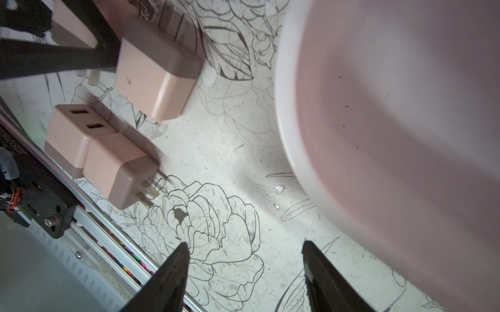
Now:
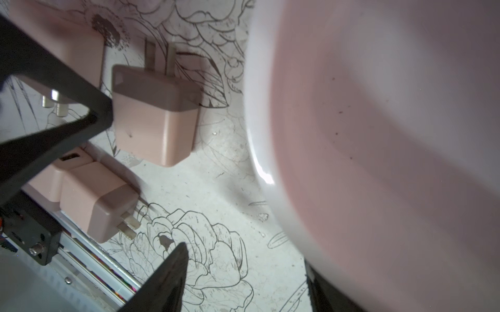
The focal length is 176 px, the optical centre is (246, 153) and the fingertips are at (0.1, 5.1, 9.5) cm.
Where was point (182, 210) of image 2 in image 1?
[199, 182]
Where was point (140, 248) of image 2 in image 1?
[154, 222]
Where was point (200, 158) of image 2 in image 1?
[221, 129]
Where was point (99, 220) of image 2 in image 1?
[121, 186]
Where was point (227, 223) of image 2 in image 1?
[242, 195]
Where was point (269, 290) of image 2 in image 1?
[280, 264]
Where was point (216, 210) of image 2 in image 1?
[233, 182]
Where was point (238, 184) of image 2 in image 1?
[257, 155]
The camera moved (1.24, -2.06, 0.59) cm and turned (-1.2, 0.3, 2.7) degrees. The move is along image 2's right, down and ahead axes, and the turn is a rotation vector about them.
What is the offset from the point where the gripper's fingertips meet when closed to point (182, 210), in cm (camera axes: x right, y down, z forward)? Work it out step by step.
Match in image 1: (199, 182)
Lens distortion: small, but non-square pixels can throw off triangulation
Depth ≈ 13.8 cm
Right of the camera ≈ -5.0 cm
Down from the camera ≈ 4.2 cm
Offset = (right, down, depth) - fingertips = (-5.0, 4.2, 13.8) - (0.1, 5.1, 9.5) = (-5.1, -0.9, 4.3) cm
Is that point where the fingertips would close? no
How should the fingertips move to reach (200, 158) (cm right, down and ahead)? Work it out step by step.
Match in image 1: (221, 129)
Lens distortion: small, but non-square pixels can throw off triangulation
Depth ≈ 12.1 cm
Right of the camera = (x - centre x) × depth / focal length = (200 - 246) × 12.1 / 176 = -3.2 cm
Down from the camera = (y - centre y) × depth / focal length = (158 - 153) × 12.1 / 176 = 0.3 cm
Offset = (right, down, depth) - fingertips = (-3.2, 0.3, 12.1) - (0.1, 5.1, 9.5) = (-3.3, -4.8, 2.6) cm
Is that point where the fingertips would close? no
